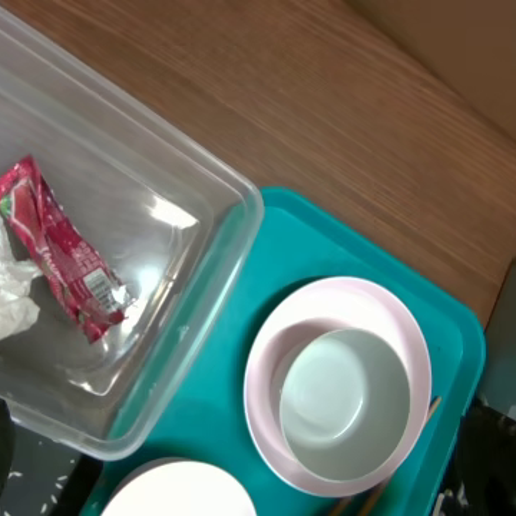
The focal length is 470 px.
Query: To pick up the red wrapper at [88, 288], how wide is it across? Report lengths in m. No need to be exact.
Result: Roughly 0.03 m.
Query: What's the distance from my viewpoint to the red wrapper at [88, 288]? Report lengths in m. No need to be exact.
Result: The camera is 0.34 m from the red wrapper at [88, 288].
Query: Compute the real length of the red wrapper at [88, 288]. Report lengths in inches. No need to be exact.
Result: Around 5 in, longest side.
